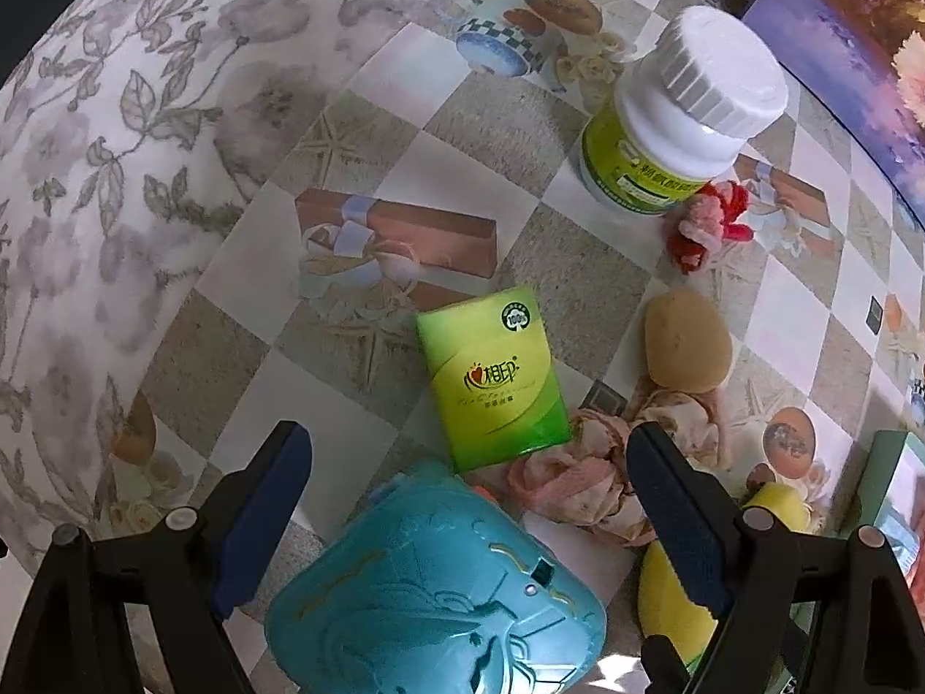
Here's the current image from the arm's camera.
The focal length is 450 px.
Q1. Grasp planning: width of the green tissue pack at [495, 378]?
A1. 4.5 cm wide.

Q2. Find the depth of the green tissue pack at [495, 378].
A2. I'd say 16.3 cm.

